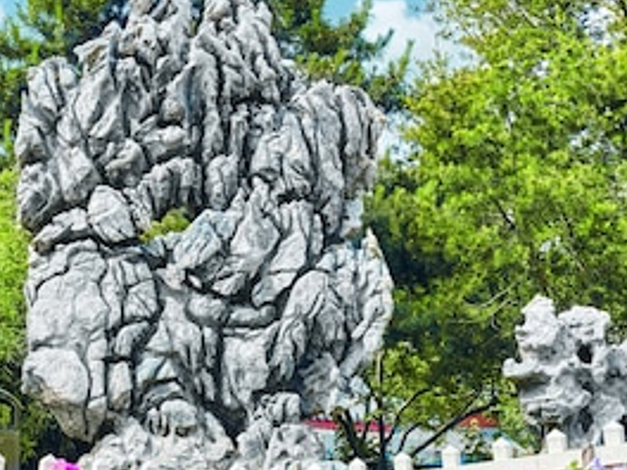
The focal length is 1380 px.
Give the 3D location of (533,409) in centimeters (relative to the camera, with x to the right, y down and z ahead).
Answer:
(194, 155, 1265)

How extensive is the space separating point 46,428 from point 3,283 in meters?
1.81

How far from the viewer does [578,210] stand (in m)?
17.2

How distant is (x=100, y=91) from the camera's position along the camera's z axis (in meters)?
14.4

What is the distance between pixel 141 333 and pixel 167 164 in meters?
1.82

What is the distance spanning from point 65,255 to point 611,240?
7.31 metres

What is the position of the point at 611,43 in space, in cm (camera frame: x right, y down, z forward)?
(413, -267, 1976)

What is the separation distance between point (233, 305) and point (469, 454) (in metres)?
9.42

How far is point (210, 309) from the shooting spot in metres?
14.2

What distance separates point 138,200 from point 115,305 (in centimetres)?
118

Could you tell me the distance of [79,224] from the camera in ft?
45.7

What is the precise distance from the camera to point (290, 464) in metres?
13.2

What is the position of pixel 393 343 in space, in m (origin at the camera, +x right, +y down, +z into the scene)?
(1.02, 1.40, 18.28)

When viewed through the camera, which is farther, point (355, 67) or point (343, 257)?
point (355, 67)

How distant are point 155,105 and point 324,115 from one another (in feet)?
6.32

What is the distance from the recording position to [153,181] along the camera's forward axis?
14.3m

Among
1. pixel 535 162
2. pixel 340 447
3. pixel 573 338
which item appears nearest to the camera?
pixel 573 338

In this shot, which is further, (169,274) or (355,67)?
(355,67)

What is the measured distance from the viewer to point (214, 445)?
13.8 m

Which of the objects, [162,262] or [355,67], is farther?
[355,67]

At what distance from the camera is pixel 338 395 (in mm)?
14410

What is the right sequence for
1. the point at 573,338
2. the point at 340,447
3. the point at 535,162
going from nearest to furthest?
the point at 573,338
the point at 535,162
the point at 340,447

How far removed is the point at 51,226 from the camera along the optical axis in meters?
14.1
